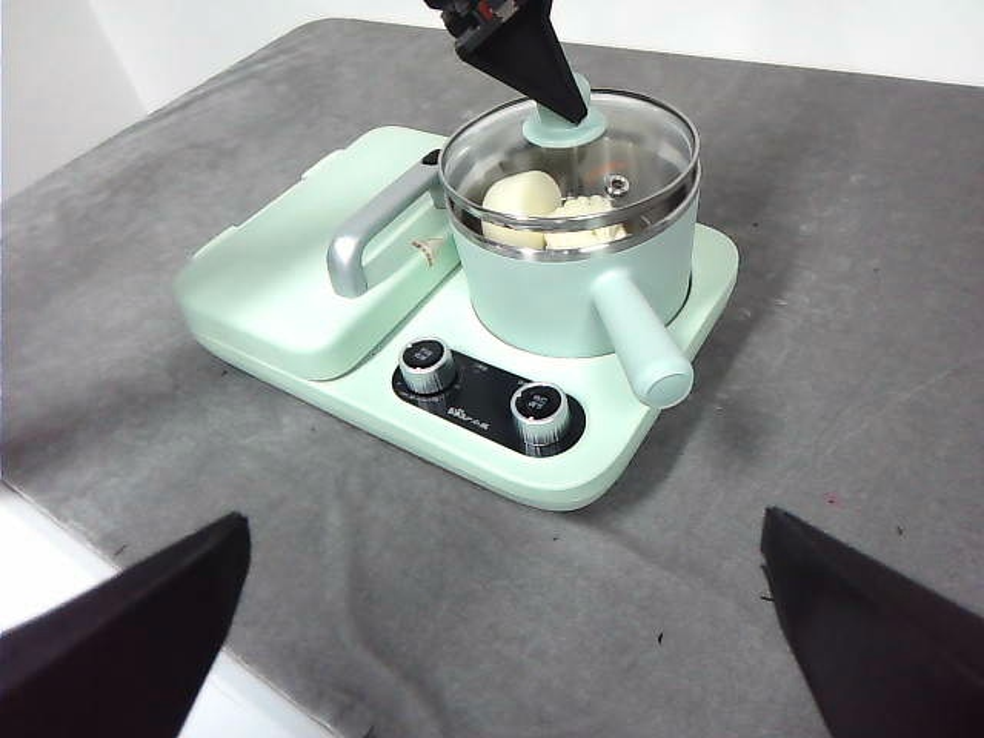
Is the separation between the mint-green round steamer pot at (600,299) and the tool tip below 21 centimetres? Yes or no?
No
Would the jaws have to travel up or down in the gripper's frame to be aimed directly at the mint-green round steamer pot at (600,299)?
Down
